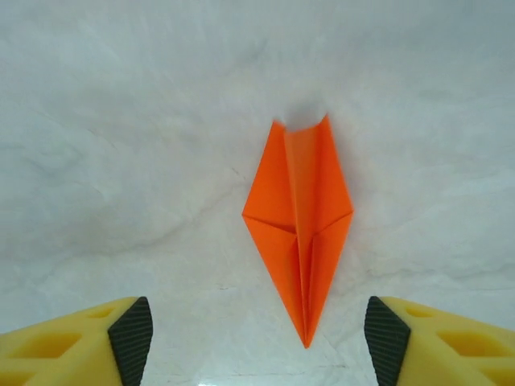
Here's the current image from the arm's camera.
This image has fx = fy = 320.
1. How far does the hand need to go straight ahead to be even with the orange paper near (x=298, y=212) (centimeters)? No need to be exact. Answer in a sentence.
The gripper's remaining advance to be level with the orange paper near (x=298, y=212) is 18 centimeters.
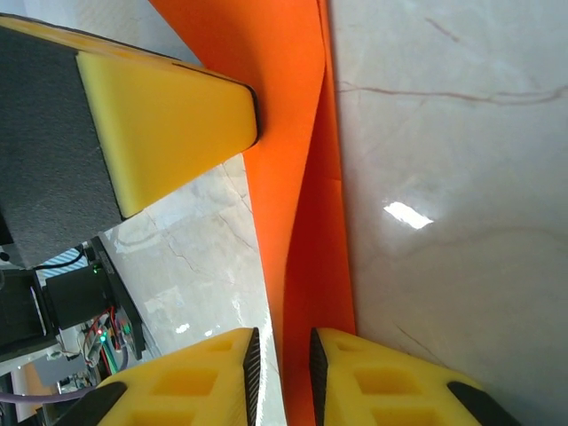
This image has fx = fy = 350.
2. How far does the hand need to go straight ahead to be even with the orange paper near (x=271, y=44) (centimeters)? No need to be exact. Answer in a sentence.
The gripper's remaining advance to be level with the orange paper near (x=271, y=44) is 2 centimeters.
